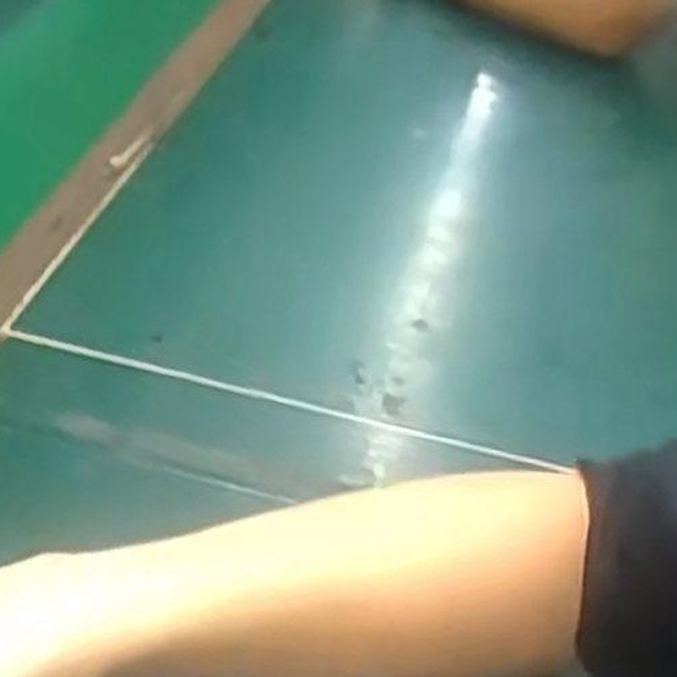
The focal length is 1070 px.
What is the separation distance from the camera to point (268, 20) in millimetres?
903

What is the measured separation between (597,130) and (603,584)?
0.55 m

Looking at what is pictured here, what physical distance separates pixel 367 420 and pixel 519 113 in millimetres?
352

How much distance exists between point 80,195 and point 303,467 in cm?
26.2

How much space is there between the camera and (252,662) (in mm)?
343

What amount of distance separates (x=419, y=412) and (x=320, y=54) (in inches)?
16.63

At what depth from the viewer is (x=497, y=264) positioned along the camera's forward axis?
0.81m

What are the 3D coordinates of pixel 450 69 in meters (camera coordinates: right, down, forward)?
(0.093, -0.224, 0.894)

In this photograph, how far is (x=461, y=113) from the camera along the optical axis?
0.86 metres

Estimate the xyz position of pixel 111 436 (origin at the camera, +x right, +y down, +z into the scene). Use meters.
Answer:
(-0.115, 0.050, 0.537)

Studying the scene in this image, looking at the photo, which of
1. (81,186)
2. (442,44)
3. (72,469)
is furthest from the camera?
(442,44)

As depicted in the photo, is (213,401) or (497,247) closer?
(213,401)

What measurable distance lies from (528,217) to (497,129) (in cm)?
7.1

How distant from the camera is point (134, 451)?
0.53 m

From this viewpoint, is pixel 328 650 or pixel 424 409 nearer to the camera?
pixel 328 650

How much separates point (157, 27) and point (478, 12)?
36.1 centimetres

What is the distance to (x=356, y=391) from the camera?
588 mm

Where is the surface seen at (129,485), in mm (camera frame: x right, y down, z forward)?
(-102, 72, 520)

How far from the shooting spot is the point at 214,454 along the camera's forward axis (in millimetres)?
542

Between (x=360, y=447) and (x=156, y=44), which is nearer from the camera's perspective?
(x=360, y=447)

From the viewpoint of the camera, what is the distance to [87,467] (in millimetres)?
524

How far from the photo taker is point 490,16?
1.03 m

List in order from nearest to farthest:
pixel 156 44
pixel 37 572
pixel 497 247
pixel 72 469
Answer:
pixel 37 572 < pixel 72 469 < pixel 497 247 < pixel 156 44
